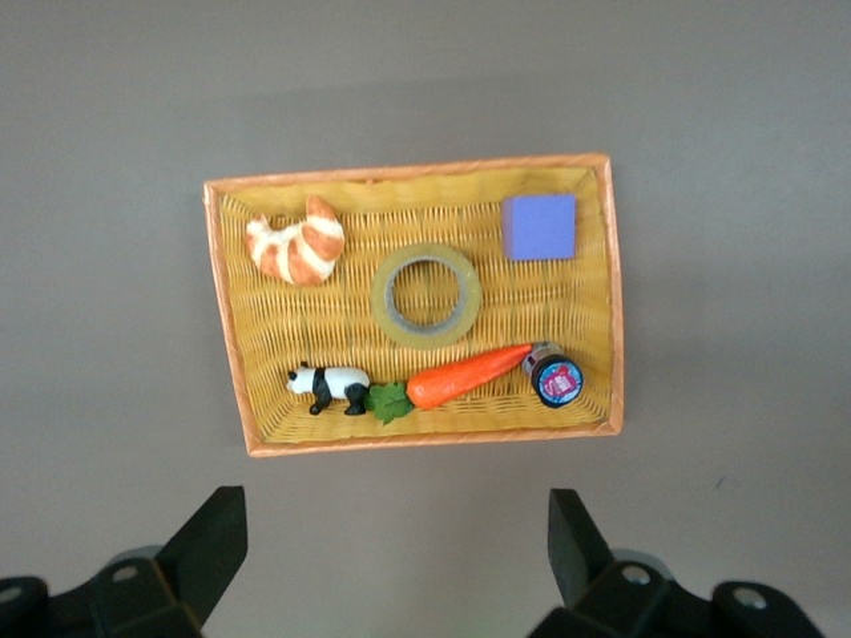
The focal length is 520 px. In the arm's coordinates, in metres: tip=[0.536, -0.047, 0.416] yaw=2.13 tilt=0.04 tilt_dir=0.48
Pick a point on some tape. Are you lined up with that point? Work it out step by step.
Tape: at (415, 335)
Spot straight below the gripper: (421, 338)
Gap right in the picture: about -0.006 m
Gap up in the picture: about 0.002 m
Picture right, in the arm's axes = (cos(yaw), sin(yaw)) = (cos(2.13), sin(2.13)) = (-0.531, 0.848)
Picture up, in the arm's axes = (-sin(yaw), cos(yaw)) = (-0.848, -0.531)
Move = gap right * picture right + gap up * picture up = -0.006 * (-0.531, 0.848) + 0.002 * (-0.848, -0.531) = (0.001, -0.006) m
New position = tip + move = (0.536, -0.047) + (0.001, -0.006) = (0.537, -0.053) m
Distance to move = sqrt(0.001^2 + (-0.006)^2) = 0.006 m
Lined up (within 0.02 m)? 0.006 < 0.02, so yes
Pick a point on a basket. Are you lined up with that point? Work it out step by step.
Basket: at (279, 324)
Spot straight below the gripper: (421, 338)
Gap right in the picture: about -0.158 m
Gap up in the picture: about 0.010 m
Picture right, in the arm's axes = (cos(yaw), sin(yaw)) = (cos(2.13), sin(2.13)) = (-0.531, 0.848)
Picture up, in the arm's axes = (-sin(yaw), cos(yaw)) = (-0.848, -0.531)
Move = gap right * picture right + gap up * picture up = -0.158 * (-0.531, 0.848) + 0.010 * (-0.848, -0.531) = (0.075, -0.139) m
New position = tip + move = (0.536, -0.047) + (0.075, -0.139) = (0.611, -0.186) m
Distance to move = sqrt(0.075^2 + (-0.139)^2) = 0.158 m
Lined up (within 0.02 m)? 0.158 >= 0.02, so no
